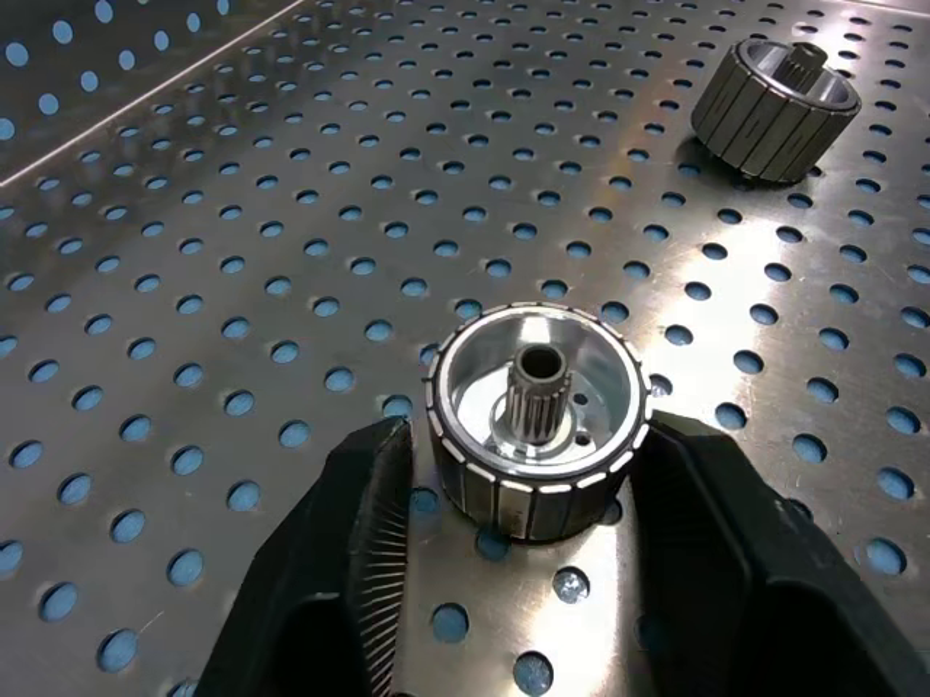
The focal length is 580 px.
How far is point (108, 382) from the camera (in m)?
0.12
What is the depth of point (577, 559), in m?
0.10
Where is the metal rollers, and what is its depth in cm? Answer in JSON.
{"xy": [538, 423], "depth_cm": 8.8}
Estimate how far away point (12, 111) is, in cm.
16.5
